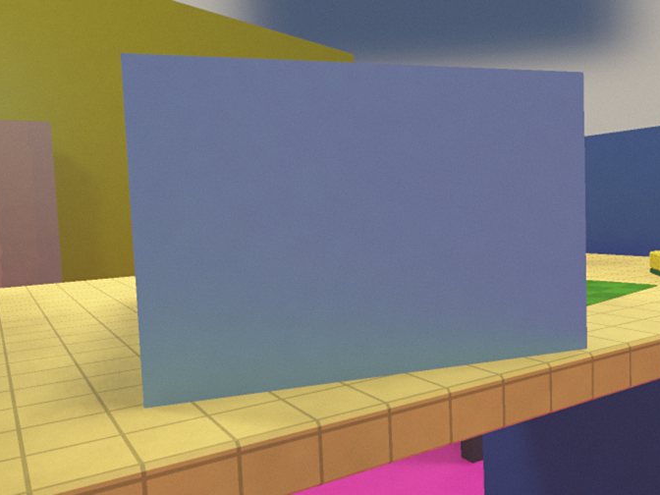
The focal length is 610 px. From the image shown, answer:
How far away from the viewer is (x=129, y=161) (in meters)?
0.29

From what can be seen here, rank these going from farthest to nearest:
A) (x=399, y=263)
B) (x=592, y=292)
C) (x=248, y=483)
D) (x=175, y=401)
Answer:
(x=592, y=292), (x=399, y=263), (x=175, y=401), (x=248, y=483)

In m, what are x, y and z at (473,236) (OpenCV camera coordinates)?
(0.083, -0.007, 0.345)

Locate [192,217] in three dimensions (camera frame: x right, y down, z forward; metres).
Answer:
(-0.067, -0.015, 0.304)

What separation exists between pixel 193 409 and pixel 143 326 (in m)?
0.05

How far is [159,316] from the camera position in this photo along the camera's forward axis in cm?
30.3

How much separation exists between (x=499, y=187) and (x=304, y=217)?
0.12 m

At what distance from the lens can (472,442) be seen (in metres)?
2.22

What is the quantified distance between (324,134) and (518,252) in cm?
13.4

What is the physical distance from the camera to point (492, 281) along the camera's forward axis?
349mm

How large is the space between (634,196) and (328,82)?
815 mm

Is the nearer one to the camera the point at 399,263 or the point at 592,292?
the point at 399,263

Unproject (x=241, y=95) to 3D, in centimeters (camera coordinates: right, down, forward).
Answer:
(-4.4, -7.6, 30.7)

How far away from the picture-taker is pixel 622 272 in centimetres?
72.6

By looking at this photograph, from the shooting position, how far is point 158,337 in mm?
303

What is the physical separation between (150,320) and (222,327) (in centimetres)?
3.4

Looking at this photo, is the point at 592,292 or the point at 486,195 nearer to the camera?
the point at 486,195

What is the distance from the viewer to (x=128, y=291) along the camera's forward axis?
0.77 metres

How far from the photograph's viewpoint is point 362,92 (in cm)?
32.3

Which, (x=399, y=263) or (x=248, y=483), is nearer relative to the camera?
(x=248, y=483)

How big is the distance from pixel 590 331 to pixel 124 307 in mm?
448

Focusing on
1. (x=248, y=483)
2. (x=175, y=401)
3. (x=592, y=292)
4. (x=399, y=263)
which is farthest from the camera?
(x=592, y=292)

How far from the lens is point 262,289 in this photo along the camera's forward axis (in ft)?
1.03
